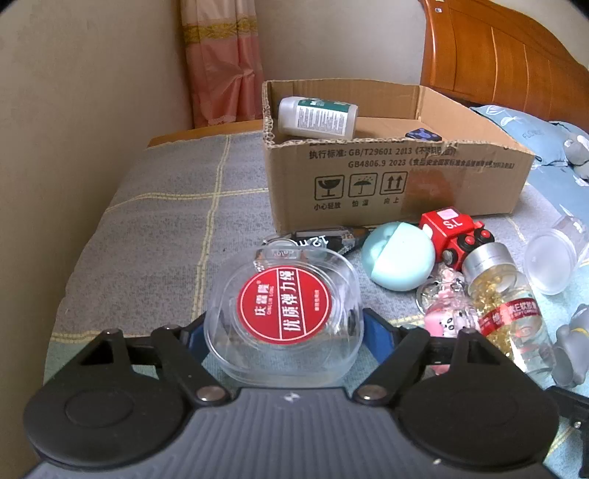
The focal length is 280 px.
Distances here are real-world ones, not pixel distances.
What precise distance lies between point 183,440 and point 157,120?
654mm

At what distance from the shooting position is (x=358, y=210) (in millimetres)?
200

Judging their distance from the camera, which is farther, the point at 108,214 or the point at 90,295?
the point at 108,214

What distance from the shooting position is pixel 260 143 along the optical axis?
1.099 feet

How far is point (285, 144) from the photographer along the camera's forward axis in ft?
0.517

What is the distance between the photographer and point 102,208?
0.323m

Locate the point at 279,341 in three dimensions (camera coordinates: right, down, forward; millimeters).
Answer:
(-5, 39, 109)

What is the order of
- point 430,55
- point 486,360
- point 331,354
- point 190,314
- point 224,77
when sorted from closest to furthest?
point 486,360 → point 331,354 → point 190,314 → point 224,77 → point 430,55

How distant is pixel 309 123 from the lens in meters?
0.275

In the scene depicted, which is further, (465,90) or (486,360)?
(465,90)

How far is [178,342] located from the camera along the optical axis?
0.278 feet

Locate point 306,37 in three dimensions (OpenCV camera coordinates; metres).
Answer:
(0.061, -0.849, 0.869)

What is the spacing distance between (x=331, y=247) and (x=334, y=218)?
25 millimetres

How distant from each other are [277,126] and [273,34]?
884 millimetres

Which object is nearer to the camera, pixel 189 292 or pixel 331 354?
pixel 331 354

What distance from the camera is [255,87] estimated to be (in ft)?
2.479

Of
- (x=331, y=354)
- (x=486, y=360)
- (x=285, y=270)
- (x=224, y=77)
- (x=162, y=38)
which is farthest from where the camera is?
(x=224, y=77)

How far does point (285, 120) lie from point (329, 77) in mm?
944

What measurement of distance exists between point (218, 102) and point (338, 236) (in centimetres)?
75.1

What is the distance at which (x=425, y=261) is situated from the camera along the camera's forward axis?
0.550 feet

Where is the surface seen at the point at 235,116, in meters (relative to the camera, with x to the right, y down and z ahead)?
(-0.171, -0.393, 0.752)

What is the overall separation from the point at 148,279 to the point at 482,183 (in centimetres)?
28.3

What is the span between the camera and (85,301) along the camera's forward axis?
0.163 metres
